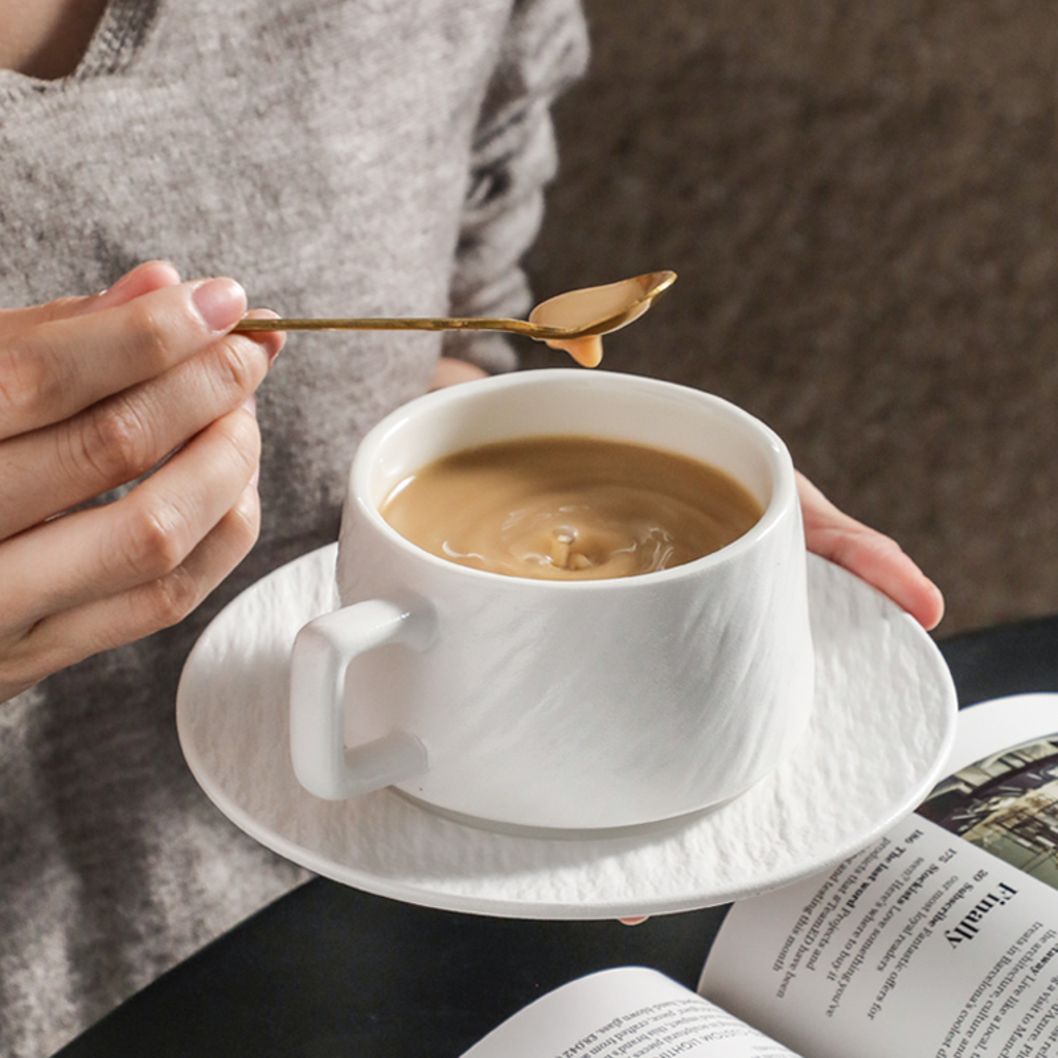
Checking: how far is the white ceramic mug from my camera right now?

~13.3 inches

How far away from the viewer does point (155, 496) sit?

~14.0 inches

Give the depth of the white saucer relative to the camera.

~13.7 inches

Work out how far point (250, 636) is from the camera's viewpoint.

~16.1 inches

